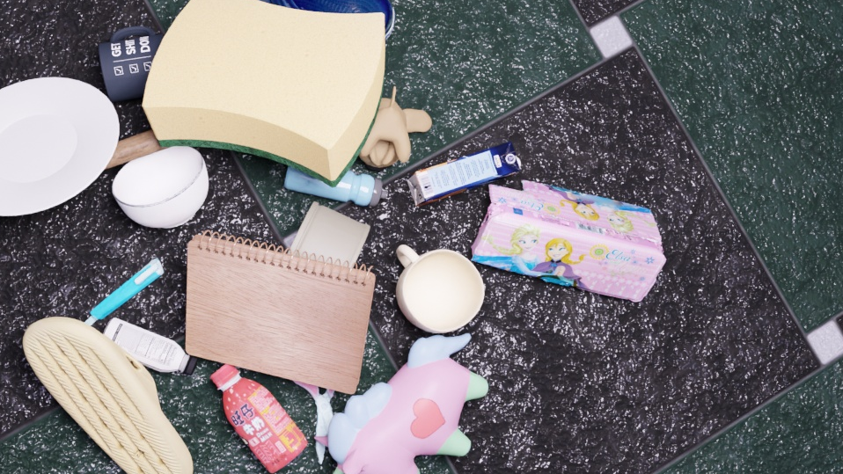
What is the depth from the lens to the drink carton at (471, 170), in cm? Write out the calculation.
Edges: (410, 191), (517, 156)
Real size across the view: about 14.2 cm
Apparent size = sqrt((517 - 410)^2 + (191 - 156)^2) = 113 px
Focal length: about 810 px
Depth = focal length * real size / apparent size = 810 * 14.2 / 113 = 101.8 cm
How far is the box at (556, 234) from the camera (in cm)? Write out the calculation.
Edges: (485, 217), (665, 261)
Real size across the view: about 24.0 cm
Apparent size = sqrt((665 - 485)^2 + (261 - 217)^2) = 185 px
Depth = focal length * real size / apparent size = 810 * 24.0 / 185 = 105.1 cm
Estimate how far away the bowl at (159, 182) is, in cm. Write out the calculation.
Edges: (111, 187), (208, 187)
Real size across the view: about 11.7 cm
Apparent size = 208 - 111 = 97 px
Depth = focal length * real size / apparent size = 810 * 11.7 / 97 = 97.7 cm
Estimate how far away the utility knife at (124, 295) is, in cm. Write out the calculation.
Edges: (86, 324), (162, 263)
Real size across the view: about 11.9 cm
Apparent size = sqrt((162 - 86)^2 + (324 - 263)^2) = 97 px
Depth = focal length * real size / apparent size = 810 * 11.9 / 97 = 99.4 cm
